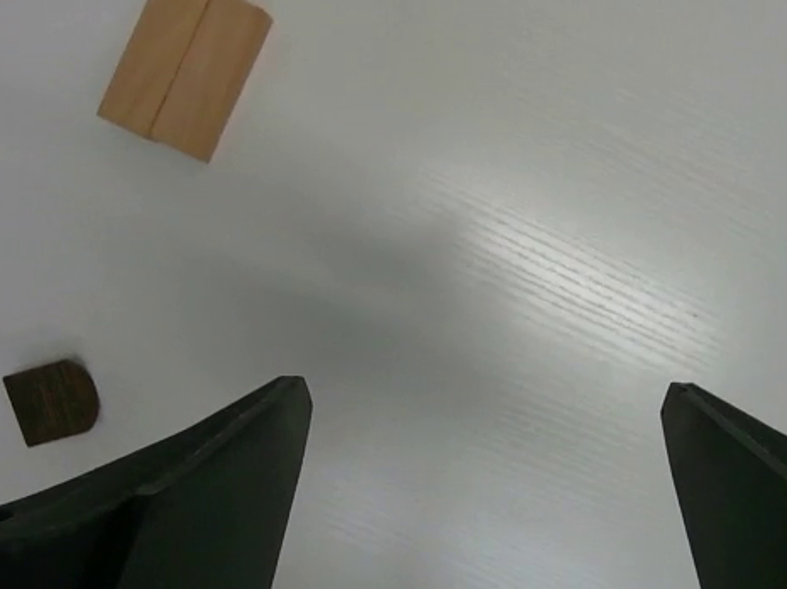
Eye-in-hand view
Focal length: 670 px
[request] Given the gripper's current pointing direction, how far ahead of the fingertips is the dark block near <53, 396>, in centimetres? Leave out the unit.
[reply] 8.7
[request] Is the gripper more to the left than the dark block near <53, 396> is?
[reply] No.
